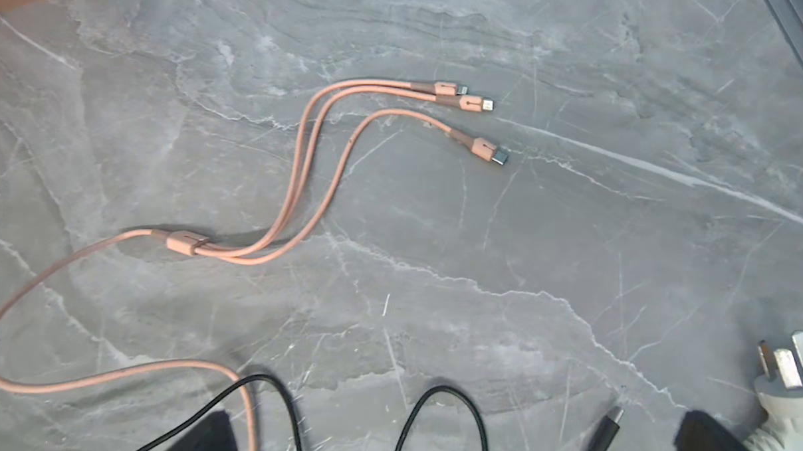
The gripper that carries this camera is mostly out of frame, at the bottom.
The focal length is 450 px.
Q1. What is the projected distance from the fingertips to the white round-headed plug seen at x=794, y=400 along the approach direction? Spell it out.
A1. seven centimetres

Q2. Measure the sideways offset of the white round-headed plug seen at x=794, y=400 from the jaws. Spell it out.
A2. right: fifteen centimetres

